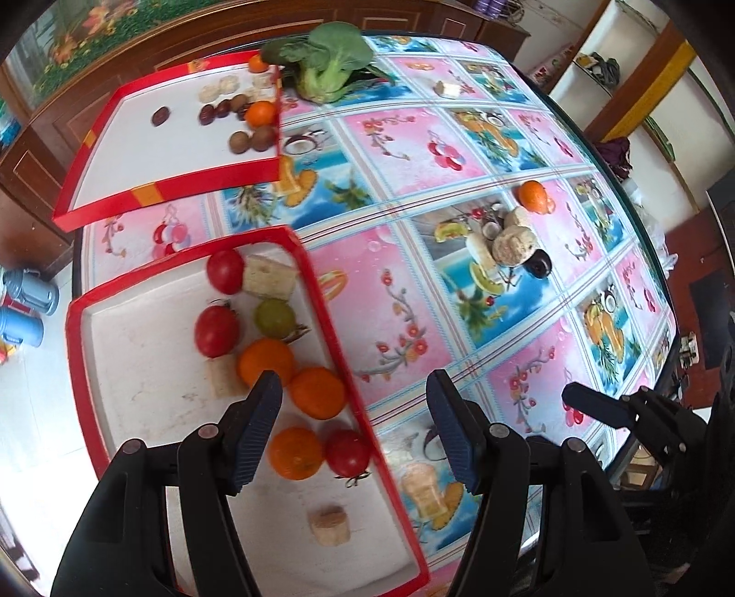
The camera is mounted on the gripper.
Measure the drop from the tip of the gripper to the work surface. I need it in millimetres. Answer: 69
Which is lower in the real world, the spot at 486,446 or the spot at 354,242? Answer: spot at 354,242
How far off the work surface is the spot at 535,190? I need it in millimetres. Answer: 28
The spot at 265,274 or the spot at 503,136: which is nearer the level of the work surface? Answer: spot at 503,136
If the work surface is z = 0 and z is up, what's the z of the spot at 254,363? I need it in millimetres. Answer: 35
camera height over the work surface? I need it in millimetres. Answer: 203
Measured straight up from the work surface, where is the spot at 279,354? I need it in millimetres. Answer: 33
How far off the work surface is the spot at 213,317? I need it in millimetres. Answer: 34
